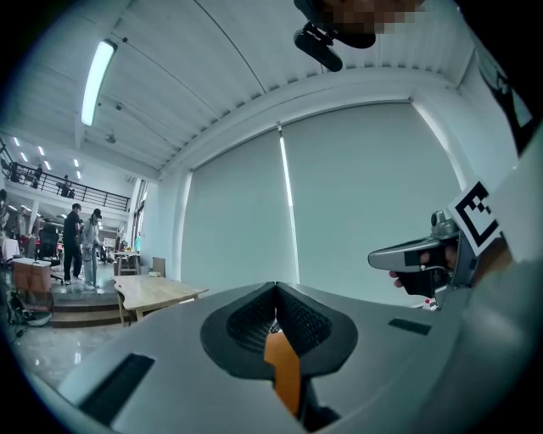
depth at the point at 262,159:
4.6 feet.
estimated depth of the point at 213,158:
5.9 feet.
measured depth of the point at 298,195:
3.8 feet.
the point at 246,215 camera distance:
4.4 feet.
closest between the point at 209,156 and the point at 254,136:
The point at 254,136.
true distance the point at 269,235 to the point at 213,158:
5.0 feet.
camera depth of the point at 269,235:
4.0 feet.
